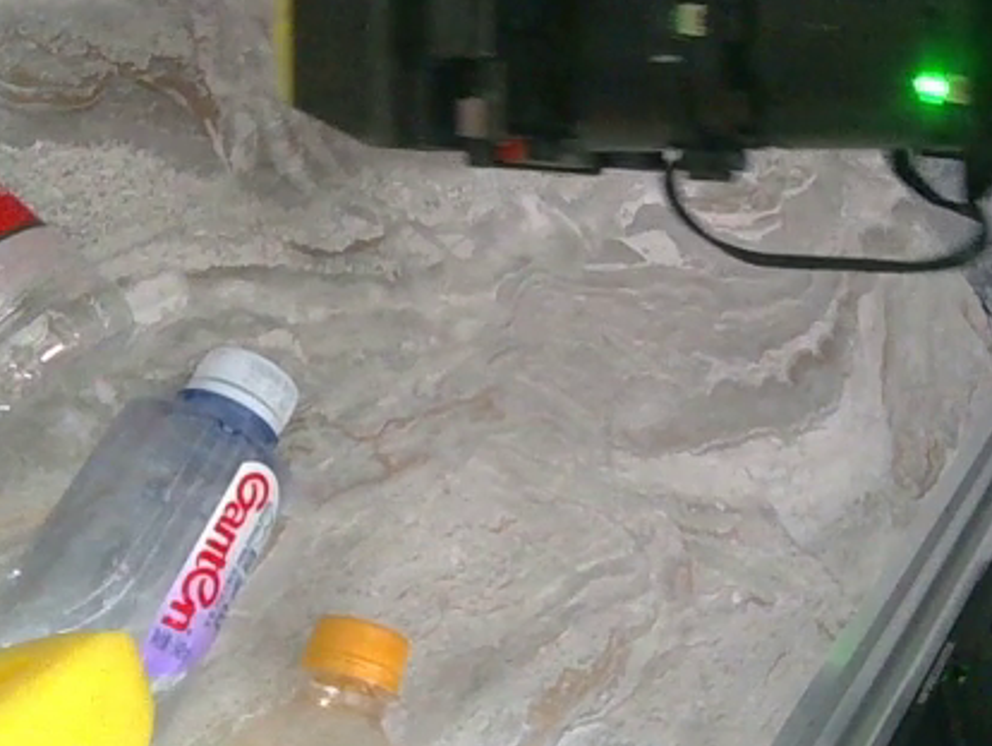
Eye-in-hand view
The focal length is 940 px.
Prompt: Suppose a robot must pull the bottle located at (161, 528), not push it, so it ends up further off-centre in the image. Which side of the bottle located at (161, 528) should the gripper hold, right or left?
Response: Left.

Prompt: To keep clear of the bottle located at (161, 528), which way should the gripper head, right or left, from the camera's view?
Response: Right.

